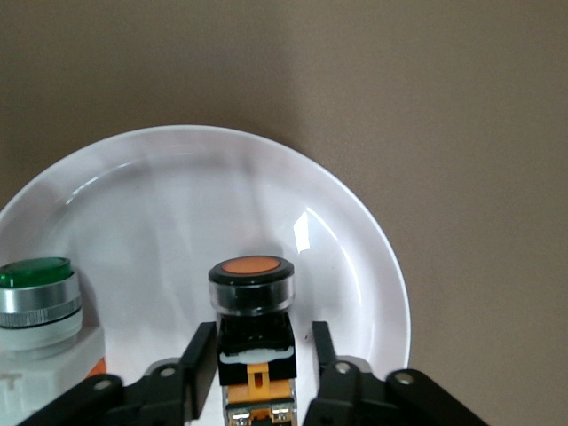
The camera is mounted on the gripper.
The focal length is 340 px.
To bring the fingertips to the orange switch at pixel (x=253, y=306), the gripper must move 0.1 cm to the left, 3.1 cm up and 3.6 cm back.
